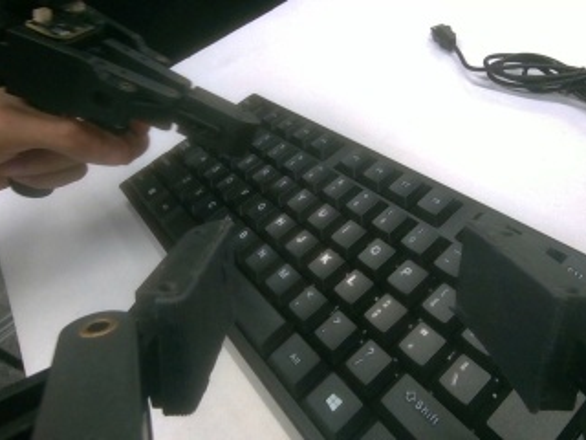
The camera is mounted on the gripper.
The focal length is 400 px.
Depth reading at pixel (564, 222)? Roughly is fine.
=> The camera is 0.19 m from pixel (564, 222).
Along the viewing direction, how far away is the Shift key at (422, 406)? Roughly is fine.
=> About 0.13 m from the camera.
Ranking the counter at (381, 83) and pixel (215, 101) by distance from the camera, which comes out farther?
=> It would be the counter at (381, 83).
